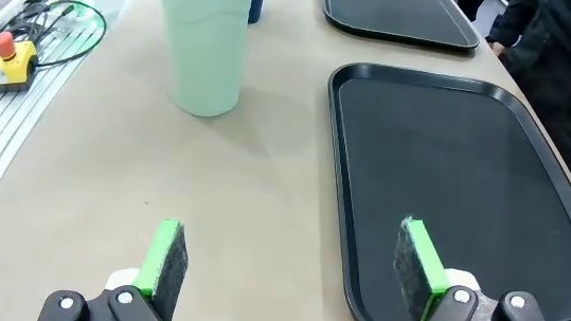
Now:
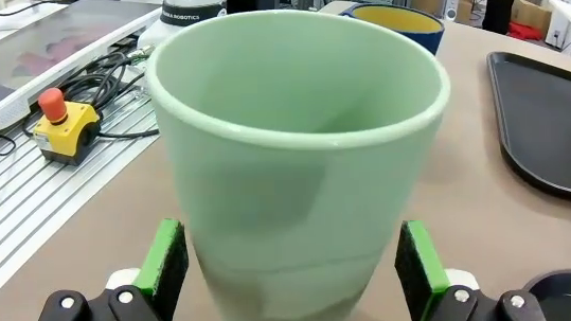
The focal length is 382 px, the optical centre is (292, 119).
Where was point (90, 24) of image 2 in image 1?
out of view
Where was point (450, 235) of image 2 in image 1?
[292, 54]
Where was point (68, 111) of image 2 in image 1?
[16, 49]
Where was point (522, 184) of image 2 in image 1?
[340, 31]
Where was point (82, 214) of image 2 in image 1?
[74, 79]
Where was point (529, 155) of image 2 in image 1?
[345, 16]
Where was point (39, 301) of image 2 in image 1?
[65, 124]
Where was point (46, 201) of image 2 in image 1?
[12, 119]
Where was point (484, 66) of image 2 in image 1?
out of view
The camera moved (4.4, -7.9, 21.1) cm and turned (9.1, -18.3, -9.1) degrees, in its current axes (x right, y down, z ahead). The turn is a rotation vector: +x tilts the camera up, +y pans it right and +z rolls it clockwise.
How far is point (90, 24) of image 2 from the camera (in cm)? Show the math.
Match in image 1: out of view, so can't triangulate
Depth: about 83.1 cm
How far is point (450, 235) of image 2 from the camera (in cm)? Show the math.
Match in image 1: (292, 54)
Lens distortion: too large to triangulate
Depth: about 25.5 cm
